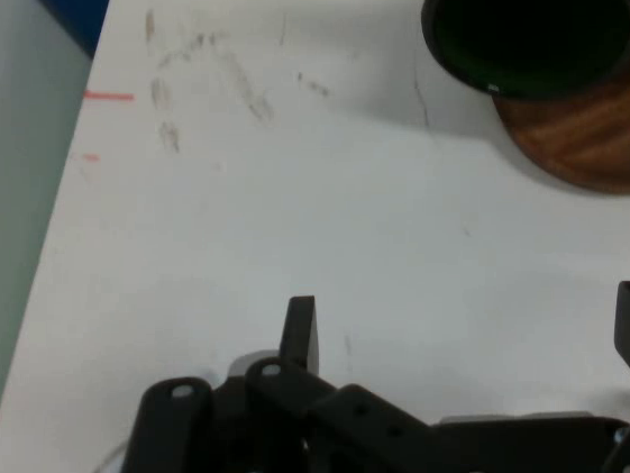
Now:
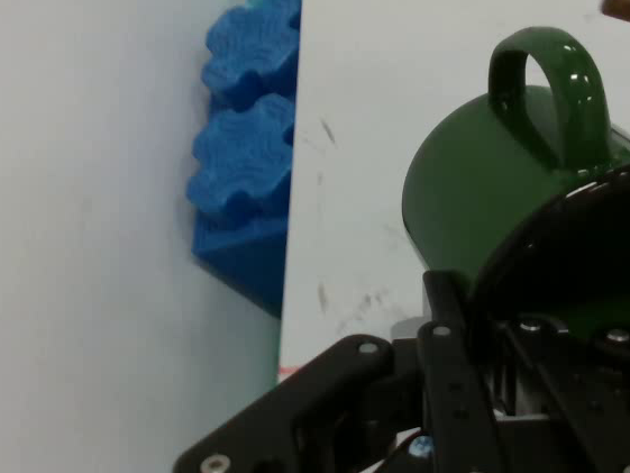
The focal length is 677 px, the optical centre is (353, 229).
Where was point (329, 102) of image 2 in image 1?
out of view
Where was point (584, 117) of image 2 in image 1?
moved
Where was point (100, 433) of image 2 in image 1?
out of view
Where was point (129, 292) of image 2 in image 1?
out of view
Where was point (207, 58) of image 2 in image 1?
out of view
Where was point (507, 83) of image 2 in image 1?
out of view
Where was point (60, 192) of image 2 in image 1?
out of view
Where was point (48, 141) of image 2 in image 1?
out of view
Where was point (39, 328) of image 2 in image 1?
out of view
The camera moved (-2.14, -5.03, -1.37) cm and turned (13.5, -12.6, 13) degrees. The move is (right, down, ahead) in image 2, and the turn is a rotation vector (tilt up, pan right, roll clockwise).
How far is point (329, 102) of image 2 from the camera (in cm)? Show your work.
Same point in image 1: out of view, so can't triangulate
Estimated depth ≈ 57.8 cm
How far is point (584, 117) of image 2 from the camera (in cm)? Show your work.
Same point in image 1: it moved, so can't triangulate
Estimated depth ≈ 15.9 cm
